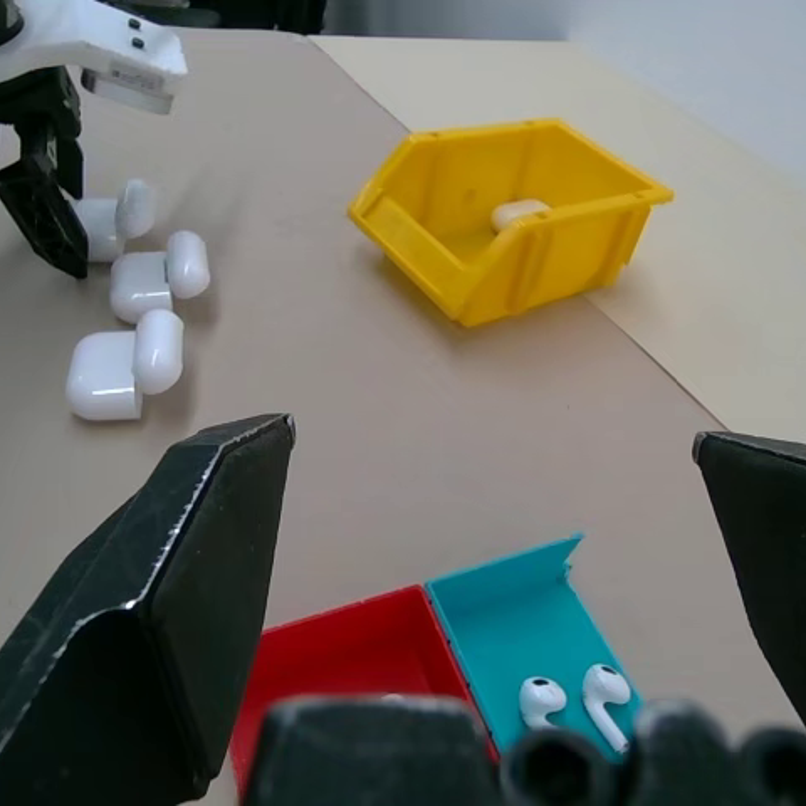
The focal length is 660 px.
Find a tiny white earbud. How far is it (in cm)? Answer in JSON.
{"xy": [146, 277], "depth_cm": 34.4}
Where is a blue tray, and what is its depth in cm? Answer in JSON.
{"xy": [516, 620], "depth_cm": 26.1}
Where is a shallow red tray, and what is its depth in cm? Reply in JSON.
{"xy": [382, 645], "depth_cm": 23.9}
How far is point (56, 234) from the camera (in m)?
0.335
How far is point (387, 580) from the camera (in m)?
0.259
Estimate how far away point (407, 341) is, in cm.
37.4
